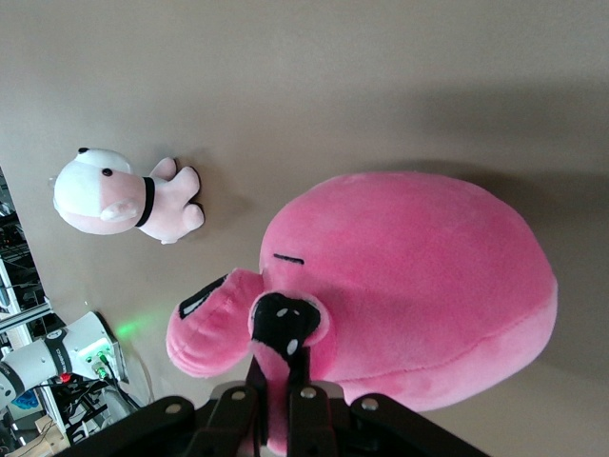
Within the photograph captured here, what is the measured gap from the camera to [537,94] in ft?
0.815

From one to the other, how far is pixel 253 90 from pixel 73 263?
1011mm

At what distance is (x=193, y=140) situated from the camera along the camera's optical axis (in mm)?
520

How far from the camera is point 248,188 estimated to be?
0.475 m

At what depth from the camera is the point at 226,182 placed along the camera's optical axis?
0.501m

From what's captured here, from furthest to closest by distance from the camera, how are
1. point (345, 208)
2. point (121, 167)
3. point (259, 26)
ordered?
point (121, 167)
point (259, 26)
point (345, 208)

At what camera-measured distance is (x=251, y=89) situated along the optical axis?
419 millimetres

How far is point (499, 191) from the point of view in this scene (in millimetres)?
283

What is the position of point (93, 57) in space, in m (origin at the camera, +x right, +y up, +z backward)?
(-0.373, 0.302, -0.639)

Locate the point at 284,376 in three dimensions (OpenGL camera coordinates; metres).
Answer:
(-0.008, -0.052, -0.130)

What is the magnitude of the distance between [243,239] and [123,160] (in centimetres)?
18.7

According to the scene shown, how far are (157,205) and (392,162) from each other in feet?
1.104

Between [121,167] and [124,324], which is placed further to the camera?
[124,324]

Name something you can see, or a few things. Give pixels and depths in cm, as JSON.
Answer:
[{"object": "pink toy", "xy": [419, 286], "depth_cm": 18.1}]

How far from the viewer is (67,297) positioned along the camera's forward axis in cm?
133.3

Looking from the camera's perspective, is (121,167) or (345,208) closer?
(345,208)

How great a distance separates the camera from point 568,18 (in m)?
0.227
